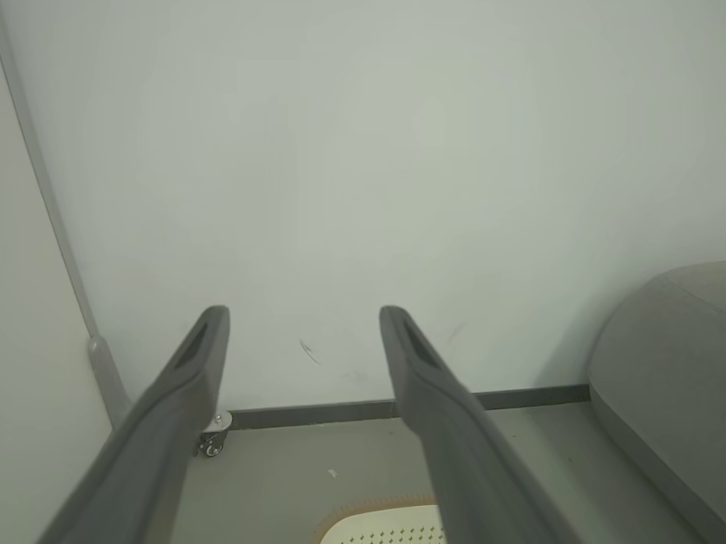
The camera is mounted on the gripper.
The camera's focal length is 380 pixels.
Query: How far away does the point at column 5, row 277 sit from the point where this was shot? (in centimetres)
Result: 36.4 centimetres
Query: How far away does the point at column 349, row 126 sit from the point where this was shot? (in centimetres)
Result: 49.9 centimetres
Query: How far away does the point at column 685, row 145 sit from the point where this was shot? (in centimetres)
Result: 59.1 centimetres
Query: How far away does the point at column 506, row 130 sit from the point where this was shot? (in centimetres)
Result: 53.8 centimetres
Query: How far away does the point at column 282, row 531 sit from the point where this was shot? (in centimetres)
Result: 53.8 centimetres
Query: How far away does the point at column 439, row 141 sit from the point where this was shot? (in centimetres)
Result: 52.9 centimetres
